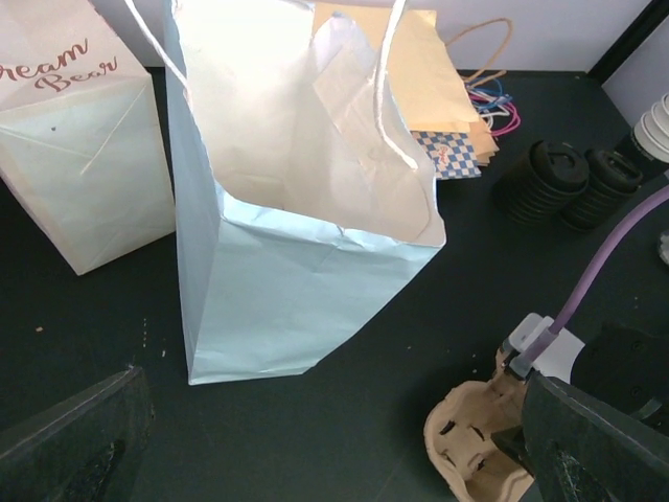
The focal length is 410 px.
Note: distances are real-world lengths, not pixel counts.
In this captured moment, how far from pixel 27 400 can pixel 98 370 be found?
0.192 ft

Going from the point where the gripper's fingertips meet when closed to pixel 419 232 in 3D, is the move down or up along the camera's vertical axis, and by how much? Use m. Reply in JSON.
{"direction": "up", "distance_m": 0.045}

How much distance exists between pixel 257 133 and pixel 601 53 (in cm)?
78.6

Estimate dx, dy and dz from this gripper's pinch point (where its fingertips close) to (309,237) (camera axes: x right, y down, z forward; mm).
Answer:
(-13, -41, 100)

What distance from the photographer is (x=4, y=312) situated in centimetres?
38.9

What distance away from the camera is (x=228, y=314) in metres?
0.265

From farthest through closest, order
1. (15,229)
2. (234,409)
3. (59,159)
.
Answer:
(15,229), (234,409), (59,159)

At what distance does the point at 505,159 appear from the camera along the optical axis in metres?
0.637

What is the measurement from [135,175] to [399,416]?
0.343 meters

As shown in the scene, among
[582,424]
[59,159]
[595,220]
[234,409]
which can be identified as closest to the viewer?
[582,424]

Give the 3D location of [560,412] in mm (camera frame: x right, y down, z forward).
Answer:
(44, 31, 79)

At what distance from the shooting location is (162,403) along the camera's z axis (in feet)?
1.251

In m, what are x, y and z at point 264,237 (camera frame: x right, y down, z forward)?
(-0.034, -0.008, 0.199)

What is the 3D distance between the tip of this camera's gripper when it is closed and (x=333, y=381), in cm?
34.3

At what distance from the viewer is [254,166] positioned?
43.2 cm

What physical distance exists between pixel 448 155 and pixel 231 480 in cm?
46.1

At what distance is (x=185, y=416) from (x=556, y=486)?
0.367 m

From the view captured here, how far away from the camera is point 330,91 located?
0.303 metres

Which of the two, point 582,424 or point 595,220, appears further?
point 595,220

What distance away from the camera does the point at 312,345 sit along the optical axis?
325 millimetres

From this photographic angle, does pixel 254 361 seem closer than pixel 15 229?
Yes

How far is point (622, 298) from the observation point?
556 millimetres

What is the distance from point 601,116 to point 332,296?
0.748 metres

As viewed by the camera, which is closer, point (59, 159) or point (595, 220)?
point (59, 159)

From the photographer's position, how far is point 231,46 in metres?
0.312

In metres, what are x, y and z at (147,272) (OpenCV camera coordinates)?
(-0.201, 0.020, 0.436)

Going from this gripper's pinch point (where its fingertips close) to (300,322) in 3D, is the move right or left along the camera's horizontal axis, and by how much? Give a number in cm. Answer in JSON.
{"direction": "left", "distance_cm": 2.5}
